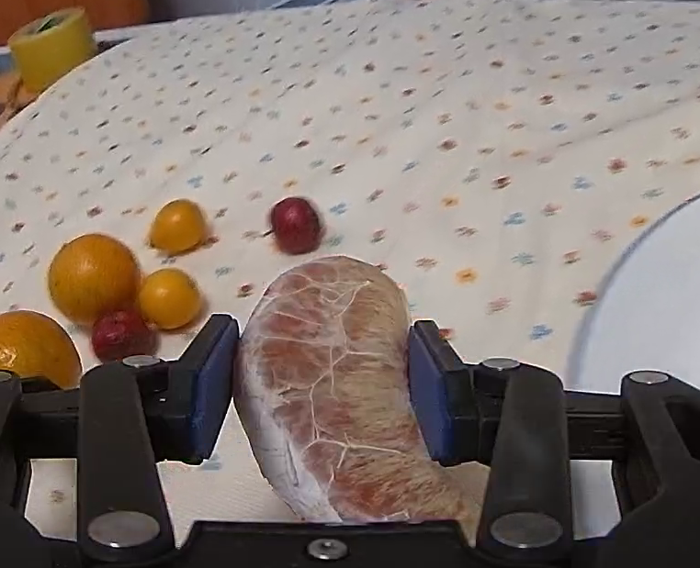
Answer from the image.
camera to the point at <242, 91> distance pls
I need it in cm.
Its depth is about 44.8 centimetres.
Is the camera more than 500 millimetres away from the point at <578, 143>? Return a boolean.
false
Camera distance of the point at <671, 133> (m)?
About 0.306 metres.
